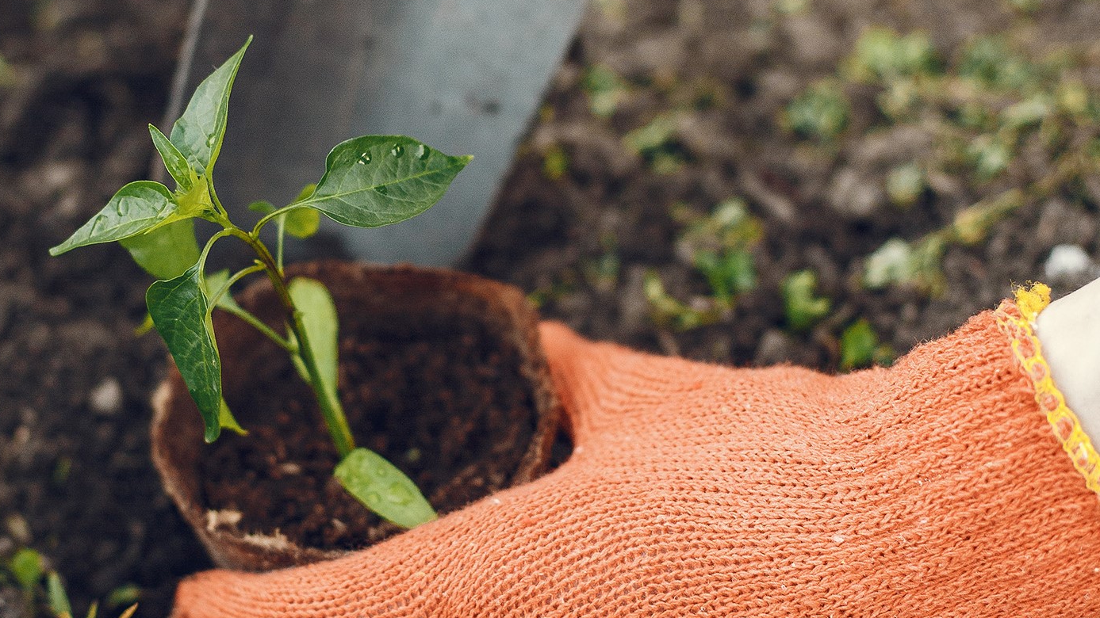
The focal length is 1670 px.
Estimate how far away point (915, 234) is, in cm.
38.7
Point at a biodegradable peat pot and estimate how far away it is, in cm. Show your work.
Pixel: (395, 404)
Edge pixels: (166, 490), (538, 344)
Apparent size = sqrt((538 - 166)^2 + (490 - 344)^2) = 400 px
Real size: about 8.4 cm
Distance from the camera = focal length * real size / apparent size = 1670 * 8.4 / 400 = 35.1 cm
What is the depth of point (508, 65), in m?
0.39
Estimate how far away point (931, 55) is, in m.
0.43
